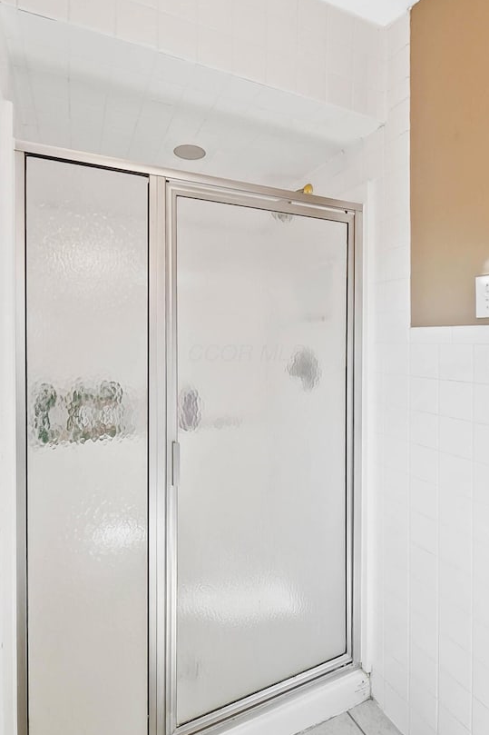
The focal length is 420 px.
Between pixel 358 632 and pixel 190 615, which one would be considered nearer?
pixel 190 615

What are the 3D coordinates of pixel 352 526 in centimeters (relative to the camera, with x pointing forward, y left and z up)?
(164, -42, -61)

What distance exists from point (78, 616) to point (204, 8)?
177 centimetres

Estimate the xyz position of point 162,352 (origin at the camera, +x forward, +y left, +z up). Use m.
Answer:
(1.26, 0.25, 0.05)

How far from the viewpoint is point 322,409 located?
5.13ft

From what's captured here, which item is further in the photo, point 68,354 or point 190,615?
point 190,615

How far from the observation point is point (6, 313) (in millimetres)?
1051

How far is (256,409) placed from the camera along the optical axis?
143cm

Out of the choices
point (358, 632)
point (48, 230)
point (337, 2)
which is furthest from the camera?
point (358, 632)

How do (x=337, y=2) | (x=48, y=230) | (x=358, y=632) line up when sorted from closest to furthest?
(x=48, y=230) < (x=337, y=2) < (x=358, y=632)

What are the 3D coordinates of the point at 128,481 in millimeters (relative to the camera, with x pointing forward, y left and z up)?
(1240, 340, -333)

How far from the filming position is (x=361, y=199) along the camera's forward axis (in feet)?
5.25

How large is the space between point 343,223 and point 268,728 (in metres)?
1.77

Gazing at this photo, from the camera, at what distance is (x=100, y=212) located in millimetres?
1170

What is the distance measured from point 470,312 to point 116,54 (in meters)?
1.25

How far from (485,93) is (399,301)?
0.63 m

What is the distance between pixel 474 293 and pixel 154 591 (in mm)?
1287

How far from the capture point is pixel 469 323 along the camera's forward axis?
1.20m

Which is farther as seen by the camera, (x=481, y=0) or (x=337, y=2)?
(x=337, y=2)

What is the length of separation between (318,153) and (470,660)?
1.86 metres

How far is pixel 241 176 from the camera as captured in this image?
204 centimetres

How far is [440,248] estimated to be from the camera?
1294 millimetres

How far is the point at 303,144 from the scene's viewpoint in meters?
1.68
